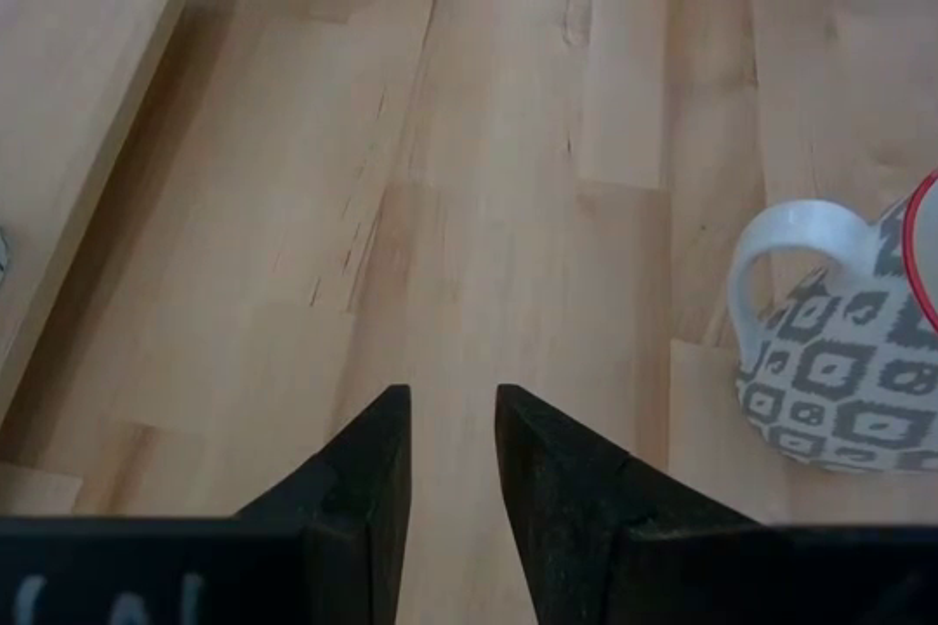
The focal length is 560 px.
Question: Trimming the image upward from its lower edge, which of the white handle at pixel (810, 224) or the grey-patterned mug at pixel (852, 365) is the first to be trimmed off?
Answer: the grey-patterned mug

Question: In standard image coordinates, where y grows downward, which of the white handle or the grey-patterned mug has the larger y value?
Answer: the grey-patterned mug

